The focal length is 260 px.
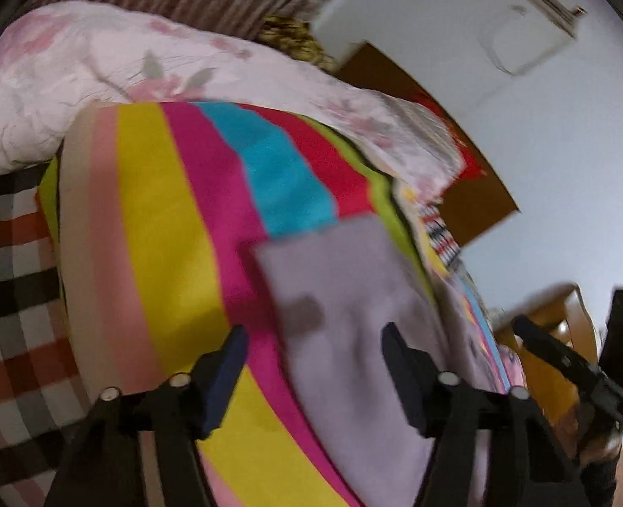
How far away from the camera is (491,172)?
3.895 ft

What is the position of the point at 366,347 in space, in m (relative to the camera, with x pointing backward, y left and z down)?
(-0.150, -0.033, 0.057)

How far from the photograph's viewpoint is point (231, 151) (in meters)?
0.181

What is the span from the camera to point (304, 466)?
0.102 meters

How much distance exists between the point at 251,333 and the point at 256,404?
0.037 metres

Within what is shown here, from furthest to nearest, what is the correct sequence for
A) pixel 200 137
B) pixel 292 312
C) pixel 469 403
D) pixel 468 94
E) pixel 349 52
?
pixel 349 52
pixel 468 94
pixel 200 137
pixel 292 312
pixel 469 403

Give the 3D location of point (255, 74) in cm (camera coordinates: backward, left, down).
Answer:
(-42.2, 11.1, -35.6)

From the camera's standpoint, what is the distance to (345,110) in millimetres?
1048

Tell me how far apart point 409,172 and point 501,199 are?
75.3cm

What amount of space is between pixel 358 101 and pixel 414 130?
29.8 cm

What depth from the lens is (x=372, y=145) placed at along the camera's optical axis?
84.3 cm

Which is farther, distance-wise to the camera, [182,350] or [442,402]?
[182,350]

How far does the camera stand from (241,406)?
0.106m

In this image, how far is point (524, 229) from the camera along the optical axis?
1.159 meters

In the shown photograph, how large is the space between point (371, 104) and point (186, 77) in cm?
100.5

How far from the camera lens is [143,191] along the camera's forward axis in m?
0.131

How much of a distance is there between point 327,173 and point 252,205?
92mm

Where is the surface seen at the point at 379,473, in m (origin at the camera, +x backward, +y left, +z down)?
(-0.110, -0.040, 0.129)

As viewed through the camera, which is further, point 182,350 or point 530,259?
point 530,259

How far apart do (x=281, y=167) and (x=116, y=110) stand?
0.176 meters

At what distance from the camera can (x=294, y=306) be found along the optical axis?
14.2cm

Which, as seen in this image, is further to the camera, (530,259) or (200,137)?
(530,259)

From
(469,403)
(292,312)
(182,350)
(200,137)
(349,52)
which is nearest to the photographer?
(469,403)
